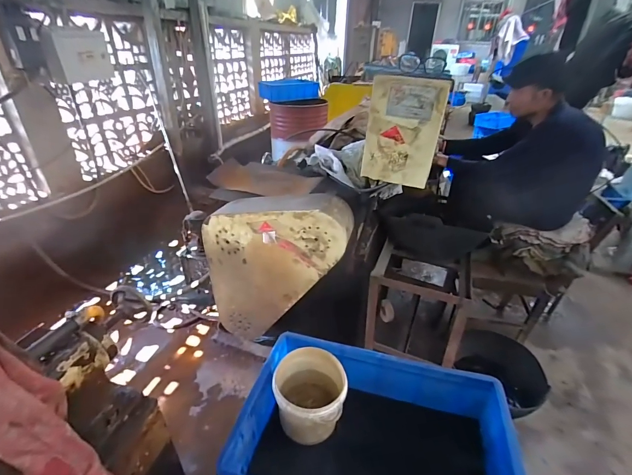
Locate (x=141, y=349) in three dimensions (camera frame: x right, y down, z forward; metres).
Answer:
(-0.917, 0.592, 1.706)

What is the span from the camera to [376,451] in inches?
34.73

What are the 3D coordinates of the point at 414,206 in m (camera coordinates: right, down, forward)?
(0.471, -0.150, 1.546)

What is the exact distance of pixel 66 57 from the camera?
85.32 inches

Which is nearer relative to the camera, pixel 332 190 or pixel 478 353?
pixel 332 190

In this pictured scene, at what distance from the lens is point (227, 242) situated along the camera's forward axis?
51.33 inches

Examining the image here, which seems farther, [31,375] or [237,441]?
[237,441]

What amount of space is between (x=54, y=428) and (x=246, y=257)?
2.760 ft

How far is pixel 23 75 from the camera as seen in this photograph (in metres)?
1.981

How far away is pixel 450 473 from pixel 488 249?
1177 millimetres

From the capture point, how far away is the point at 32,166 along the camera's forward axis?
218.1cm

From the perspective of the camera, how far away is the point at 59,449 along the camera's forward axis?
47.5 cm

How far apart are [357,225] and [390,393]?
0.626m

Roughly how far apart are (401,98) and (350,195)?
387 mm

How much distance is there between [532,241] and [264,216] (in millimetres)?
1175

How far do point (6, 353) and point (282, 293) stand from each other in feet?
3.048

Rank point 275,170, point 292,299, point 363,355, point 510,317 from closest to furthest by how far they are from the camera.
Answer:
point 363,355, point 292,299, point 275,170, point 510,317

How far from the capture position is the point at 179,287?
201.2 centimetres

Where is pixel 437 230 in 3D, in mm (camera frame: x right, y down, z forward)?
(515, -31, 1372)

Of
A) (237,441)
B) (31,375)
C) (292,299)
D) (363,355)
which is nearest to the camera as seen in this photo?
(31,375)

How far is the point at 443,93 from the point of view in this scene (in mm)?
840

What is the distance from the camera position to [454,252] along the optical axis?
1387 millimetres

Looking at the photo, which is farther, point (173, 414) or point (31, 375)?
point (173, 414)
